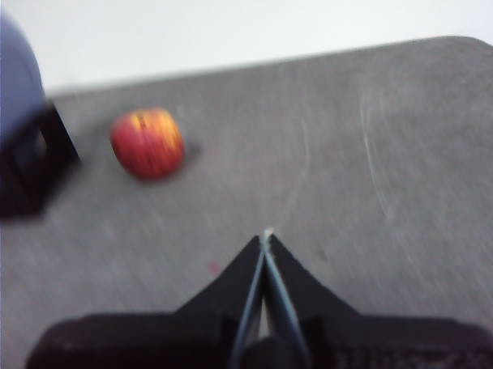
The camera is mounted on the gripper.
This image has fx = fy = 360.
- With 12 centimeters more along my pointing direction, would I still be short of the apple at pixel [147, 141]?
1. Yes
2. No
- 1
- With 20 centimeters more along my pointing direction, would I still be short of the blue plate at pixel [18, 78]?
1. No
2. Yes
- 2
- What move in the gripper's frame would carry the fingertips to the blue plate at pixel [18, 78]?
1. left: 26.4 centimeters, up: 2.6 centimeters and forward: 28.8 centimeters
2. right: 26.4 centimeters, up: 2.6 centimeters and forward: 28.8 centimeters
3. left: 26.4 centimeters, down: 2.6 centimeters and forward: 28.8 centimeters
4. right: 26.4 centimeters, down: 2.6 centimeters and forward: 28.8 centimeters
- 1
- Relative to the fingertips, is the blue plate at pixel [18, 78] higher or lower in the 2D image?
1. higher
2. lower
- 1
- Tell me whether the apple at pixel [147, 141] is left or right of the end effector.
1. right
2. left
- 2
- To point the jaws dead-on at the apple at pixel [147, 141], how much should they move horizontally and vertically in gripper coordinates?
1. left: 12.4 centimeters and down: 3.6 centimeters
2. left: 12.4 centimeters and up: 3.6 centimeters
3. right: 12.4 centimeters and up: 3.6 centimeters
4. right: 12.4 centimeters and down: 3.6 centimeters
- 1
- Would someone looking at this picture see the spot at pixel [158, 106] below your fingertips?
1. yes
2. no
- 2
